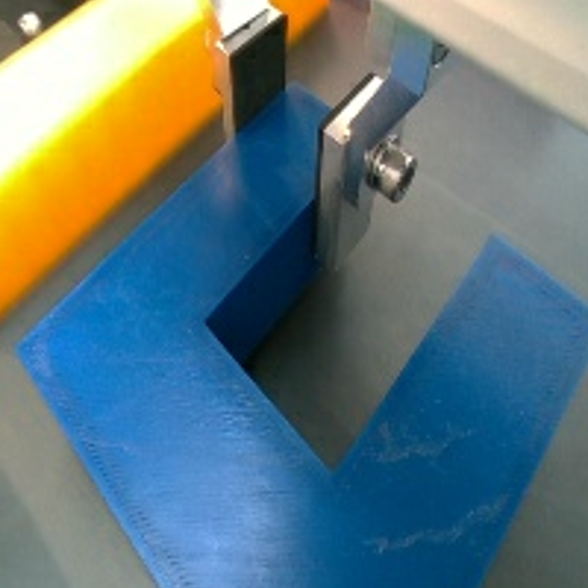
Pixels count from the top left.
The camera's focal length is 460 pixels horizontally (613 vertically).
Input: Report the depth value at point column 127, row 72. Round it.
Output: 16 centimeters
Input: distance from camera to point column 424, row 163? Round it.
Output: 19 centimeters
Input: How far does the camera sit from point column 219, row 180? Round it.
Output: 15 centimeters
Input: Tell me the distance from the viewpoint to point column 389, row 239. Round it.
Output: 17 centimeters
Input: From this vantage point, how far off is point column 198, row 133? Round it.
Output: 19 centimeters
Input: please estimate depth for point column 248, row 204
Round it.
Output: 14 centimeters
